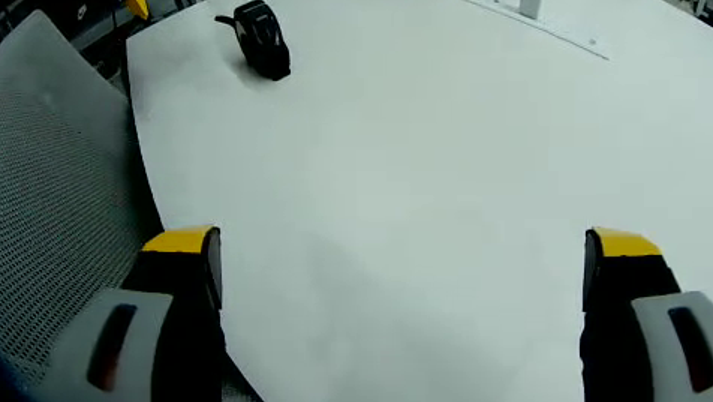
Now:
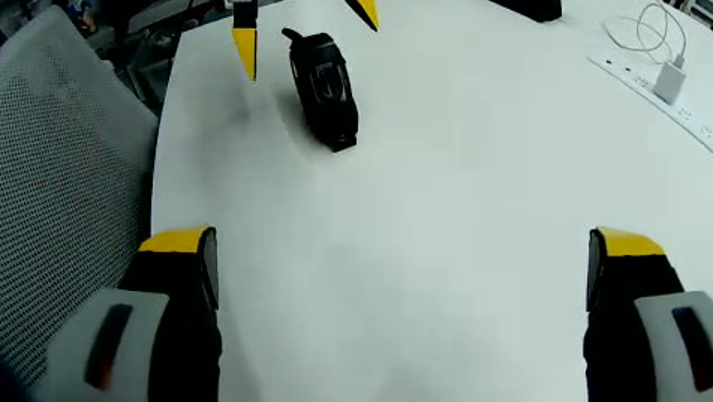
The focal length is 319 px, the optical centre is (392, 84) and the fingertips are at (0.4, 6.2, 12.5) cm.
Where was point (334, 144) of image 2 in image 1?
[274, 74]
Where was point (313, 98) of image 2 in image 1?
[256, 41]
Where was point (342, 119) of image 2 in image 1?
[277, 55]
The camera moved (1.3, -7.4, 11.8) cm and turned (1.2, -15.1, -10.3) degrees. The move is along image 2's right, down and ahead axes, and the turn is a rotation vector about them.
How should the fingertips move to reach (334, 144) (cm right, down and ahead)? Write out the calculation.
Same point in image 1: (274, 74)
Lens distortion: small
With the camera's turn undone = (274, 74) rotated by (-1.2, 15.1, 10.3) degrees = (365, 69)
Disparity in y = 69 − 144 = -75 px
Pixels from centre = 69 − 84 = -15 px
Depth = (focal length × move down − pixels from centre × move ahead) / disparity = (319 × (-7.4) − (-15) × 11.8) / (-75) = (-2360.6 − (-177)) / (-75) = -2183.6 / (-75) = 29.1 cm
Right of the camera ≈ -5.4 cm
Down from the camera ≈ 5.6 cm
Offset = (right, down, depth) − fingertips = (-5.4, 5.6, 29.1) − (0.4, 6.2, 12.5) = (-5.8, -0.6, 16.6) cm
Between the fingers? no
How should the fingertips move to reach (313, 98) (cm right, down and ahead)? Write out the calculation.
Same point in image 1: (256, 41)
Lens distortion: too large to triangulate
Depth ≈ 27.0 cm
Right of the camera = (x − centre x) × depth / focal length = (313 − 392) × 27.0 / 319 = -6.7 cm
Down from the camera = (y − centre y) × depth / focal length = (98 − 84) × 27.0 / 319 = 1.2 cm
Offset = (right, down, depth) − fingertips = (-6.7, 1.2, 27.0) − (0.4, 6.2, 12.5) = (-7.1, -5.0, 14.5) cm
Between the fingers? no
